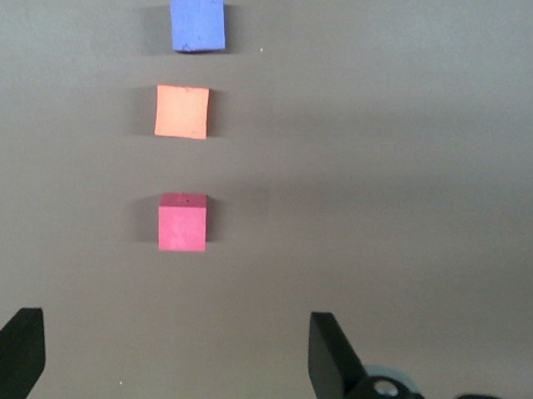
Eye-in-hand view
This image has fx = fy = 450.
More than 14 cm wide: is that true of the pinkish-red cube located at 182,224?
no
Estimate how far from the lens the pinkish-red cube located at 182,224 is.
57.3 cm
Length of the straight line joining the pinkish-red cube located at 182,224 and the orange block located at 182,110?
14.4 cm
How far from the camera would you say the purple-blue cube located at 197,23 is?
52.0 cm
